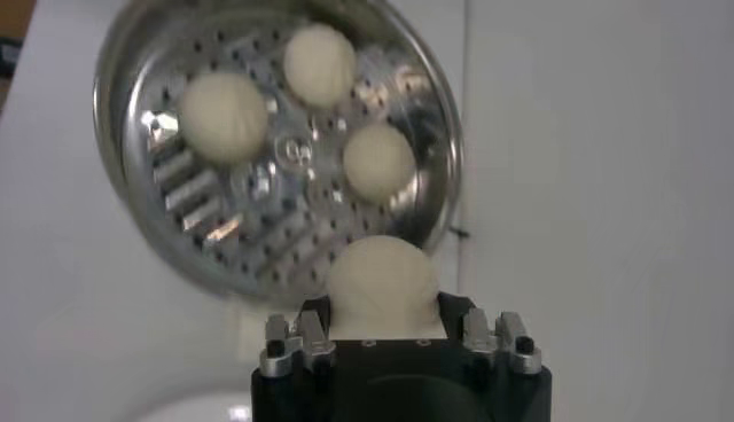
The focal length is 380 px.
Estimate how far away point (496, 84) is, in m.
0.608
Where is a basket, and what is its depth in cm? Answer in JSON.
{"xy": [275, 248], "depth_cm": 34.8}
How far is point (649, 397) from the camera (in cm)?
34.5
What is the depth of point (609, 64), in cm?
43.9
